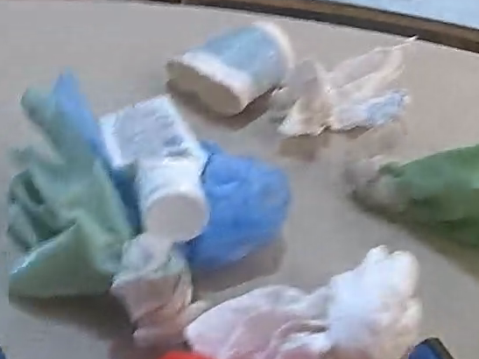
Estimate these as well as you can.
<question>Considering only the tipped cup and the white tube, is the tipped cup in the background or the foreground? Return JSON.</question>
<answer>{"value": "the background"}</answer>
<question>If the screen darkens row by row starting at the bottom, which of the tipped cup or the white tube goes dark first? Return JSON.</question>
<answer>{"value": "the white tube"}</answer>
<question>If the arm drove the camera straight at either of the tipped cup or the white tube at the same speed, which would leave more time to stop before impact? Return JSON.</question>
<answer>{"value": "the tipped cup"}</answer>
